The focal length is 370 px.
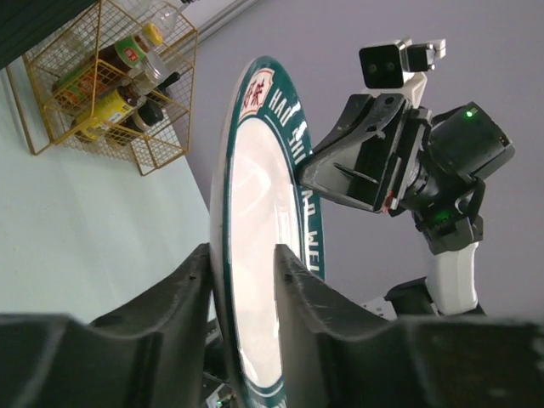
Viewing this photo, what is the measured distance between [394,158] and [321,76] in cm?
67.2

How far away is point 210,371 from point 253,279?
491mm

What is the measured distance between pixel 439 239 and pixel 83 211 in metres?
0.494

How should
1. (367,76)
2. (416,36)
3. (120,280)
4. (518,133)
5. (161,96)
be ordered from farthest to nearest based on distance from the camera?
(416,36)
(518,133)
(161,96)
(120,280)
(367,76)

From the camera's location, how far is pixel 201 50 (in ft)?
3.349

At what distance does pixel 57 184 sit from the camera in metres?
0.520

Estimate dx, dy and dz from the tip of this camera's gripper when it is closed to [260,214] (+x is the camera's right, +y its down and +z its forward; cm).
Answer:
(0.5, -1.3, 8.2)

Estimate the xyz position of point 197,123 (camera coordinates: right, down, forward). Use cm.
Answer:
(-21.2, -22.7, 102.3)

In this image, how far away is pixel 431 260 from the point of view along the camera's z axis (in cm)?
49.9

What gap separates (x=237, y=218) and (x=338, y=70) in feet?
2.640

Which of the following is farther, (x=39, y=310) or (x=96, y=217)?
(x=96, y=217)

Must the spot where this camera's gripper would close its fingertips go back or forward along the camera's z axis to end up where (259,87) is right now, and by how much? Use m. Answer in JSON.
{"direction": "forward", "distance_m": 0.053}

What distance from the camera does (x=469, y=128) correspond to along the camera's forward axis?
0.353 metres

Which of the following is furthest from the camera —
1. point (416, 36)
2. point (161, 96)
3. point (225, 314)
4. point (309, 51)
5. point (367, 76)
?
point (309, 51)

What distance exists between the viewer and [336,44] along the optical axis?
35.91 inches

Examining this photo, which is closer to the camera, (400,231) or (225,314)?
(225,314)

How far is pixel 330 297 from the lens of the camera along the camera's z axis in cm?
9.0

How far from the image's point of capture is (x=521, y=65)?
79.9cm

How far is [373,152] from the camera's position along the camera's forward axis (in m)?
0.317

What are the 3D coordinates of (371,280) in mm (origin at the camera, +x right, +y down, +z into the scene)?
(231, 181, 879)

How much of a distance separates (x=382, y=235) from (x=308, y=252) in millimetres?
633

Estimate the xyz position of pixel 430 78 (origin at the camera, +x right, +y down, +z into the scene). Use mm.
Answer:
(357, -284, 850)

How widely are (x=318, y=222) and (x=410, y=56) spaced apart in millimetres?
173

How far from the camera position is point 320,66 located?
0.923 metres

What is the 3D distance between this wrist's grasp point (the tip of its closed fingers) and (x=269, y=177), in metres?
0.101

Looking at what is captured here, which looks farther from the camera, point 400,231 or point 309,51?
point 309,51

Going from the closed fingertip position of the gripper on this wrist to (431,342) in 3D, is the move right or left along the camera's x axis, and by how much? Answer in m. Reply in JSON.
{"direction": "right", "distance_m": 0.027}
